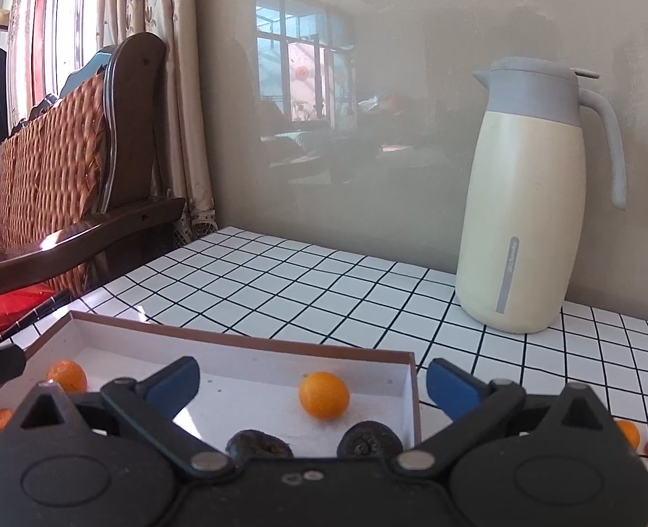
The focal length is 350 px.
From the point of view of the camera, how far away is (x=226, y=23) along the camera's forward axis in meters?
0.521

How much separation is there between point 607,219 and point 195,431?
1.643ft

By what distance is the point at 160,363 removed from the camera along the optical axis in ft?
0.943

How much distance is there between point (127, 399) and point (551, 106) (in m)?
0.349

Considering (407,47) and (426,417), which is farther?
(407,47)

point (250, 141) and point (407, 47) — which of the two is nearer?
point (407, 47)

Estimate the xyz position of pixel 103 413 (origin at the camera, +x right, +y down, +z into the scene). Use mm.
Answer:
(-54, 37, 69)

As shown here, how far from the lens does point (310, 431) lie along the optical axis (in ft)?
0.760

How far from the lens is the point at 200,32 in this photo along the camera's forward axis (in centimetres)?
55.6

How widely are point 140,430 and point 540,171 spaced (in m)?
0.329

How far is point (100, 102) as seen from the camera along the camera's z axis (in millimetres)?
510

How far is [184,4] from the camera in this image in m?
0.493

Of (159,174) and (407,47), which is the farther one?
(159,174)

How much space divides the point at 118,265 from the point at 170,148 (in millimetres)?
245

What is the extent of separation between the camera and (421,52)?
15.53 inches

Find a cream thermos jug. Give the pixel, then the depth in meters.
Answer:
(528, 197), 0.276 meters

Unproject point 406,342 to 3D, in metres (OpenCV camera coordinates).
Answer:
(0.080, 0.076, 0.329)

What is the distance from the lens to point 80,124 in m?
0.550
